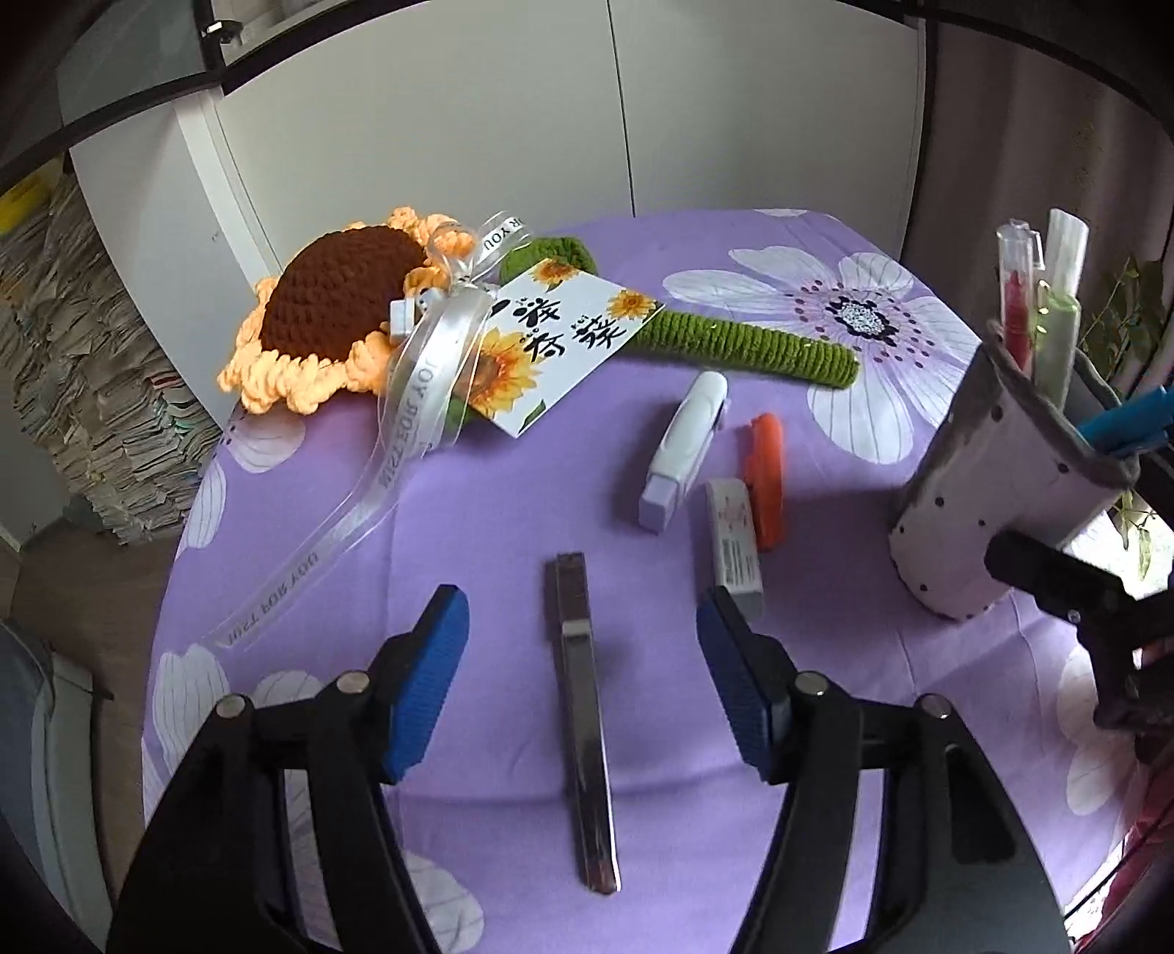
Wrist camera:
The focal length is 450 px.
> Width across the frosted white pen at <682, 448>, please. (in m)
0.018 m
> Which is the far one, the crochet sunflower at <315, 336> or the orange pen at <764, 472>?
the crochet sunflower
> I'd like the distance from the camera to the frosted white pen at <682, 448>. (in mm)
170 mm
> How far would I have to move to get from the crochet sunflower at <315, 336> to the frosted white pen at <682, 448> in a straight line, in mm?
219 mm
